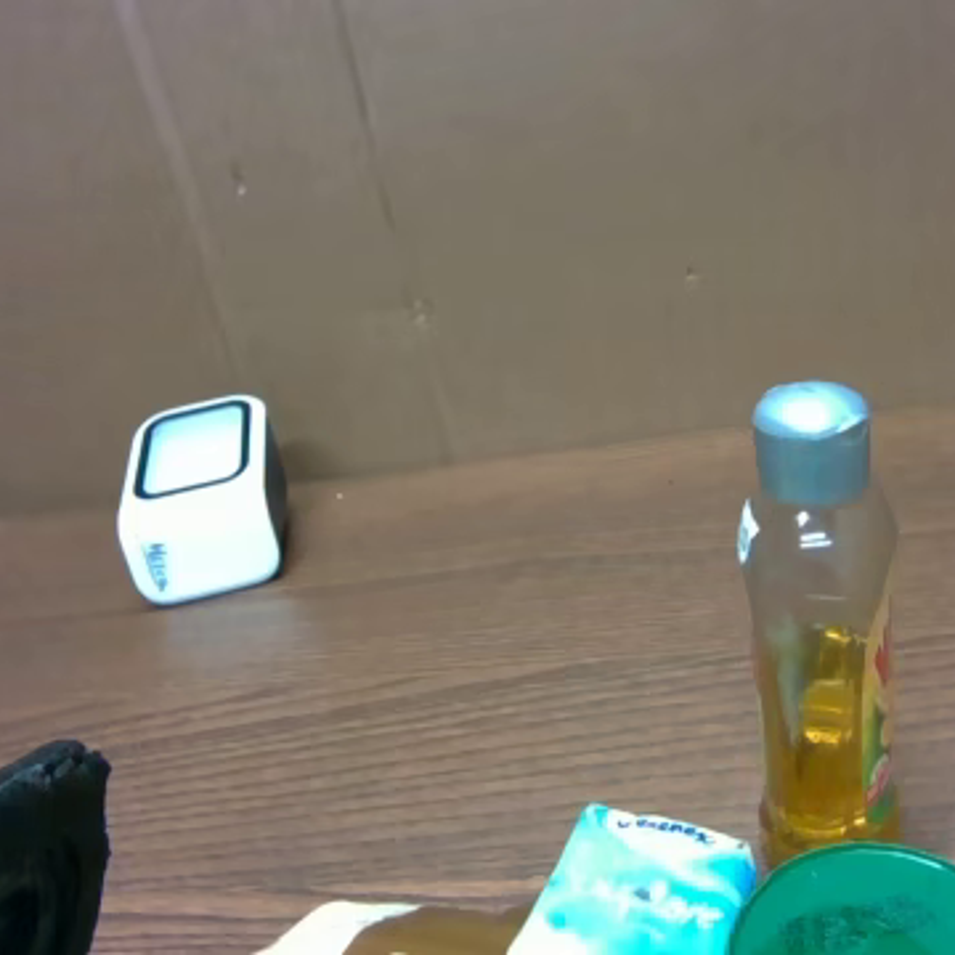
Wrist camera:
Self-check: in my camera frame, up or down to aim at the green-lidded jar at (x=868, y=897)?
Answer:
down
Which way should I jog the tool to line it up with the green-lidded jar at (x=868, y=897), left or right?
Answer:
right
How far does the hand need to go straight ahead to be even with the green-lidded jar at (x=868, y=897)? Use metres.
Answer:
approx. 0.063 metres
